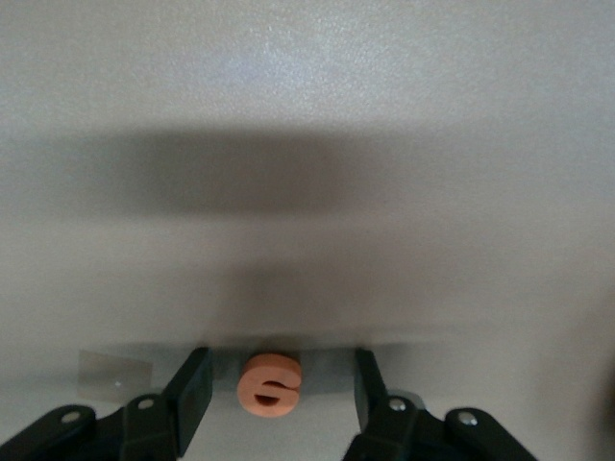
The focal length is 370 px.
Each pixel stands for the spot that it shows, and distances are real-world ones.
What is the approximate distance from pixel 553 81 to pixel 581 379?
0.409 ft

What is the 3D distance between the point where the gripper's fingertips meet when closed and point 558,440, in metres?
0.128

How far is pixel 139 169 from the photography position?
13.0cm

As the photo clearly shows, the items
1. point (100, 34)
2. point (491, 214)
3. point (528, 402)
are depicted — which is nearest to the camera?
point (100, 34)

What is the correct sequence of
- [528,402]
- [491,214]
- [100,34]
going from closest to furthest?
[100,34]
[491,214]
[528,402]

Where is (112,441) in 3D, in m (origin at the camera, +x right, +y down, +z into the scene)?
(-0.055, 0.059, 0.104)

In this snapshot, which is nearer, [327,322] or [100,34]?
[100,34]

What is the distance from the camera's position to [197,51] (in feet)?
0.394

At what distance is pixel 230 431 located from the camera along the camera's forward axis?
163 mm

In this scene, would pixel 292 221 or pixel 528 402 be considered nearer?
pixel 292 221

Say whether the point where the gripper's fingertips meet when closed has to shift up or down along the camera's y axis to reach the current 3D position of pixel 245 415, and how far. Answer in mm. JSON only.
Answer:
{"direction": "down", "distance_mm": 20}

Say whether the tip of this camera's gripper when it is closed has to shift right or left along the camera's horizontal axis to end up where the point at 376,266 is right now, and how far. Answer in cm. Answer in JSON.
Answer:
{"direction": "right", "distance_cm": 3.6}

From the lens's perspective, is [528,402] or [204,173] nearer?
[204,173]

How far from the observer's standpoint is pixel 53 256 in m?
0.138

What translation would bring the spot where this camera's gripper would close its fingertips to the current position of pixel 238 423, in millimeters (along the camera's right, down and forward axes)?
(-20, 24, -2)

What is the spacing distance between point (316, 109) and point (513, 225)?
8.5cm

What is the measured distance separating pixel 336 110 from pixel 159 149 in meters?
0.062

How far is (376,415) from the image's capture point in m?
0.108

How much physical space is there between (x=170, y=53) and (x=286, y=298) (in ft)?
0.312

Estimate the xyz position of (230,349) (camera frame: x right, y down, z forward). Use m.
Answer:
(-0.033, 0.048, 0.151)

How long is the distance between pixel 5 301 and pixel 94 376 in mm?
45

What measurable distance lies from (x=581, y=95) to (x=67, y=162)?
180 mm

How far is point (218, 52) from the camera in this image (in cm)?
12.0

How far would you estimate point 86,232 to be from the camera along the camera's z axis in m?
0.136

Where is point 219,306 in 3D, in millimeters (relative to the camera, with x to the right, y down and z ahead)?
(-35, 29, 146)

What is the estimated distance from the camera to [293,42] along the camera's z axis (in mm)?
120

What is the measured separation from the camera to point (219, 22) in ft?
0.387
